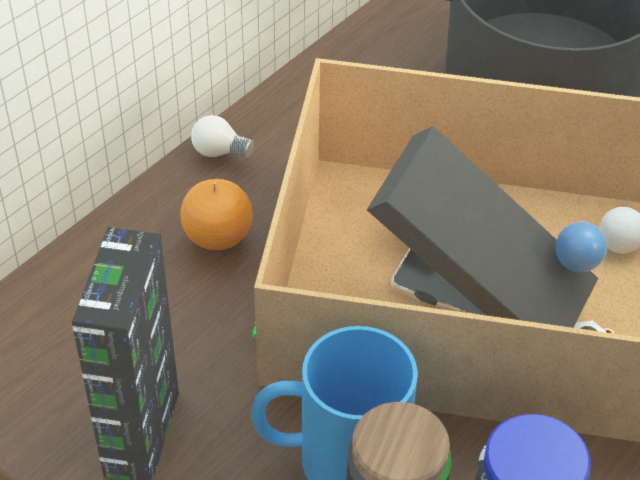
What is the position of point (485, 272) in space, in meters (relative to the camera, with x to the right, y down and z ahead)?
(0.127, 0.025, 1.000)

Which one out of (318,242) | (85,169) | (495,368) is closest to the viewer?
(495,368)

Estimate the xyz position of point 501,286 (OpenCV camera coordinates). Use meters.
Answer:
(0.140, 0.036, 1.005)

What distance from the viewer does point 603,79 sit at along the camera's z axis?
116.9cm

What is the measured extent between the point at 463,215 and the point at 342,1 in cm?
50.7

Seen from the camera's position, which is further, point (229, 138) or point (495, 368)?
point (229, 138)

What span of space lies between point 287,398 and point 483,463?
7.64 inches

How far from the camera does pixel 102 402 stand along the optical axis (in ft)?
2.951

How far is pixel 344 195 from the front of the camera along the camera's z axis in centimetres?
117.0

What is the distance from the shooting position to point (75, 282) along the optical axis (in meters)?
1.102

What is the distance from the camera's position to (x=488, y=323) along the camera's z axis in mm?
929

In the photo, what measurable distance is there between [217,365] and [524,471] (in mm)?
287

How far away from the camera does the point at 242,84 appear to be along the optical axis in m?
1.359

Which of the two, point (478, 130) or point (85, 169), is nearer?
point (478, 130)

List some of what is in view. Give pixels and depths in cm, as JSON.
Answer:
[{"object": "mug", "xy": [345, 385], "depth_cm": 98.1}]

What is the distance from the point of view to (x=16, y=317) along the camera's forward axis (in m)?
1.076

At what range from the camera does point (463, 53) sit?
47.68 inches

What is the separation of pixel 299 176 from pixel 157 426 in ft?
0.807
